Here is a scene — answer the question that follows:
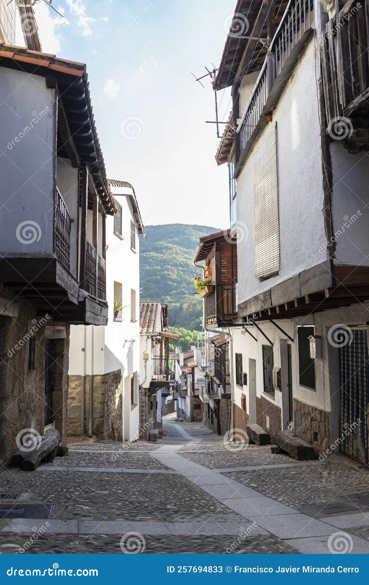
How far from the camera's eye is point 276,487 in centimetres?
579

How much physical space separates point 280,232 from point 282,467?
12.6ft

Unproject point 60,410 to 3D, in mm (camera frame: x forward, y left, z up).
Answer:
(9469, 2751, -2617)

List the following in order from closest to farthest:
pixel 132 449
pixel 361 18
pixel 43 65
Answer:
1. pixel 361 18
2. pixel 43 65
3. pixel 132 449

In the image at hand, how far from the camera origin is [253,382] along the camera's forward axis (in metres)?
13.4

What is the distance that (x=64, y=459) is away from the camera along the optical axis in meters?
7.71

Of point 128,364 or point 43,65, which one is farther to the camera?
point 128,364

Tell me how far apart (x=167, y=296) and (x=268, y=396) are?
3984cm

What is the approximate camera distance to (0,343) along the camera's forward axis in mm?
6105

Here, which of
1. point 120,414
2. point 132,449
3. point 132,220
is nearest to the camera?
point 132,449

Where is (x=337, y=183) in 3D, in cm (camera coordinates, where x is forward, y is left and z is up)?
(466, -167, 119)

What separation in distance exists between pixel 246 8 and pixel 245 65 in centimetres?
174

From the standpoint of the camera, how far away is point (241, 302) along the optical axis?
10070 mm

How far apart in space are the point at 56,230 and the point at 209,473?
471cm

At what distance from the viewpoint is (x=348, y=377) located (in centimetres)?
705

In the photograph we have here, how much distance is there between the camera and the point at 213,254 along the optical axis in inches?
603

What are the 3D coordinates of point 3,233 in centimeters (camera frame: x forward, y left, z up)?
(520, 220, 71)

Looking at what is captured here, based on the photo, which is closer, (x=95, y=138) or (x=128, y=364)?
(x=95, y=138)

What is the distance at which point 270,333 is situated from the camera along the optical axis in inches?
439

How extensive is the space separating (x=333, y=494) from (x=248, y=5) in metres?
9.06

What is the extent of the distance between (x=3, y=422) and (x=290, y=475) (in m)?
4.29

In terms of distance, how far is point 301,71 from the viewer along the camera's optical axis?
18.1ft

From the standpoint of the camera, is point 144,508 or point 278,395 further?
point 278,395
